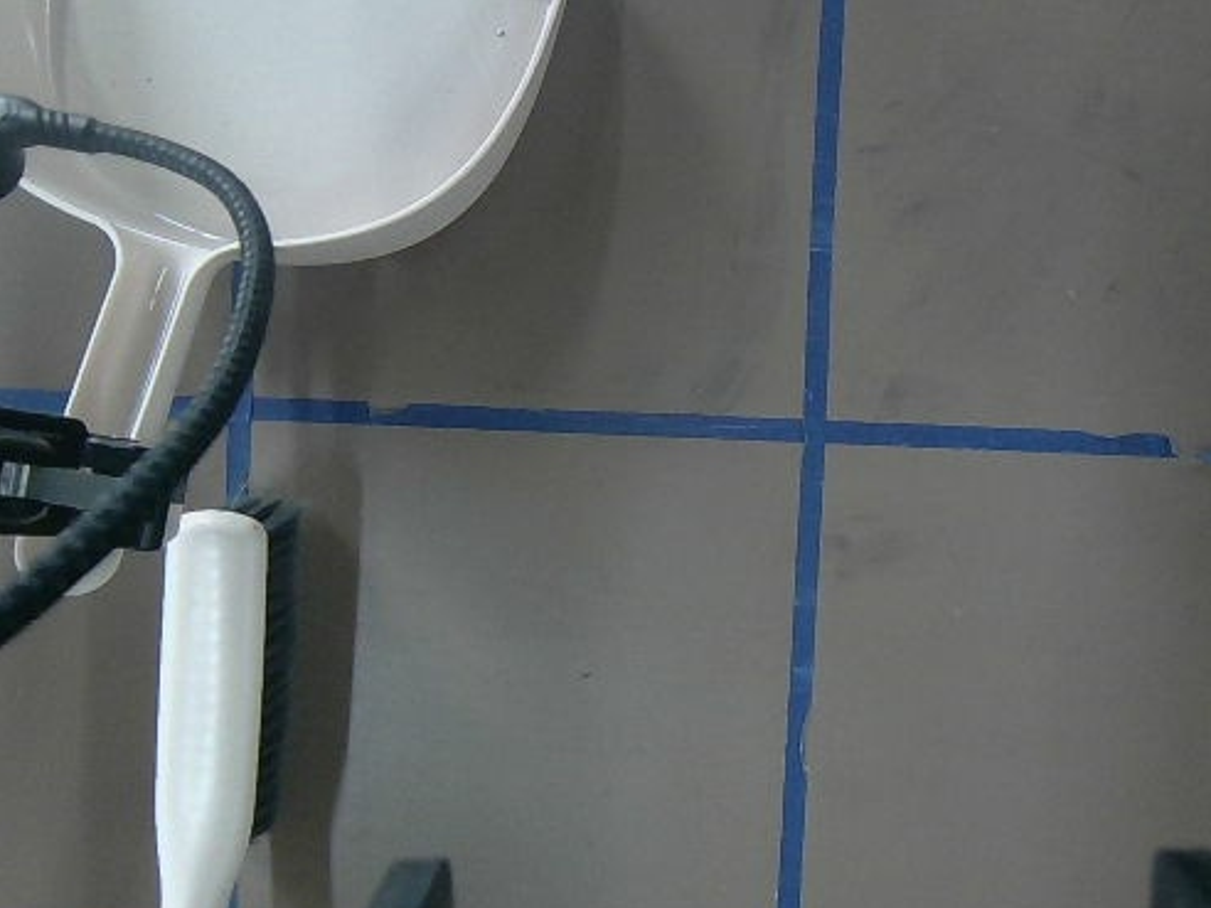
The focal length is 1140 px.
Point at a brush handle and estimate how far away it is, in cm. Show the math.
Pixel: (217, 559)
Opposite edges: (156, 783), (254, 788)
Size in the image = √((254 − 156)² + (788 − 783)²) = 98 px
Actual size ≈ 3.7 cm
Distance = focal length × actual size ÷ size in the image = 1140 × 3.7 ÷ 98 = 43.0 cm
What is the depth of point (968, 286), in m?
0.482
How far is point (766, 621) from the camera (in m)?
0.488
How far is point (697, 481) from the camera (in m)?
0.486
